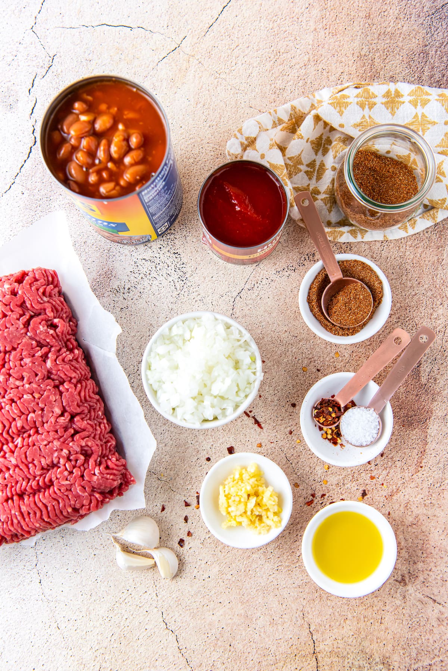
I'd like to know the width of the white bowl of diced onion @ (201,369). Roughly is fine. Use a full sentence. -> The white bowl of diced onion @ (201,369) measures 3 inches across.
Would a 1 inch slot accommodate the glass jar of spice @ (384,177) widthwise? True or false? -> False.
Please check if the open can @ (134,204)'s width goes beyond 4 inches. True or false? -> False.
